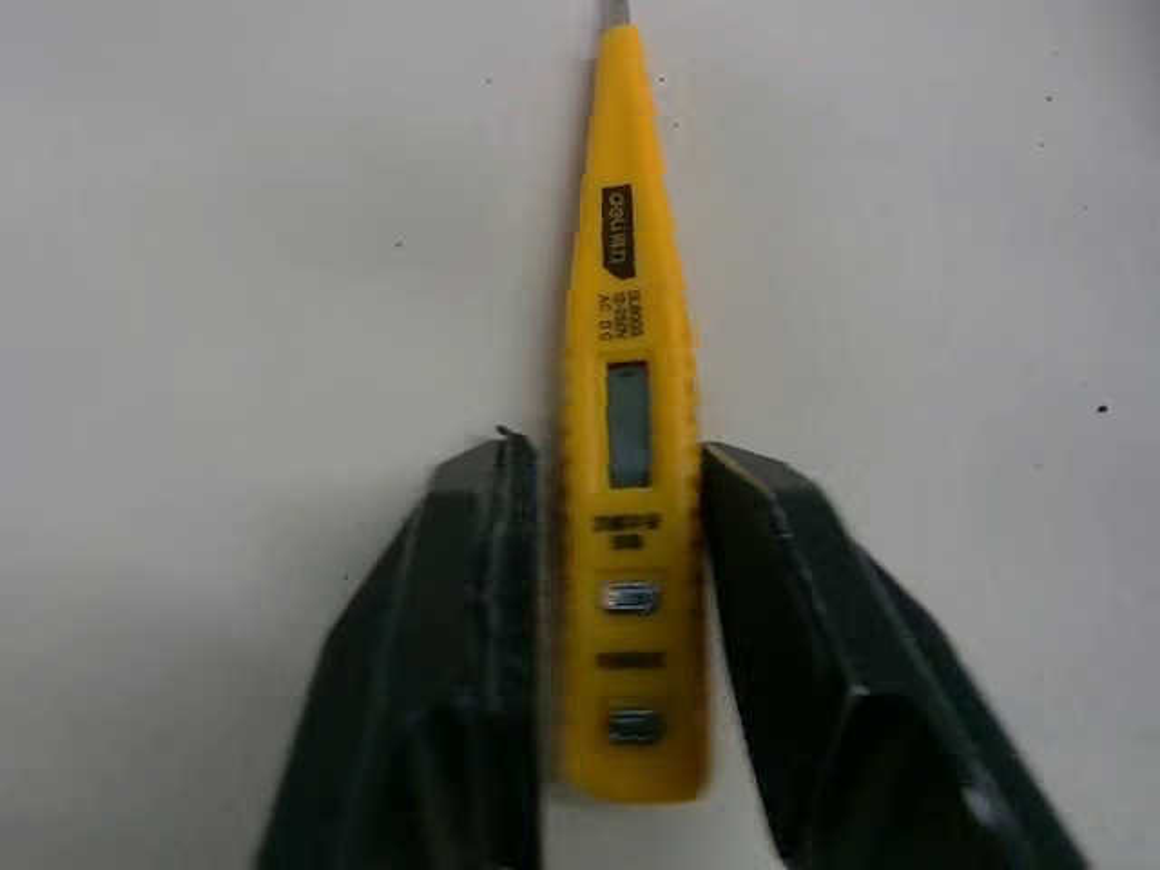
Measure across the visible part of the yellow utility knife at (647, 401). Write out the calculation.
Real span ~ 1.8 cm
Endpoints: (566, 401), (696, 401)
Span in pixels = 696 - 566 = 130 px
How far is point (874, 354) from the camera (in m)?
0.10
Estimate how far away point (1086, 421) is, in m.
0.11
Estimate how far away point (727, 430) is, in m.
0.10
